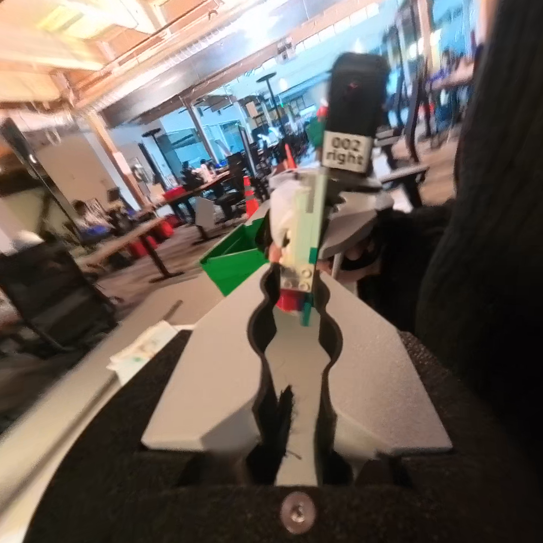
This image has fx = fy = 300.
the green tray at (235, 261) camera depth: 61.0 cm
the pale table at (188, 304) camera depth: 74.5 cm
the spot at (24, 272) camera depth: 186.8 cm
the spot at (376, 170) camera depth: 155.2 cm
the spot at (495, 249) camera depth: 14.2 cm
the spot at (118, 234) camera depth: 353.9 cm
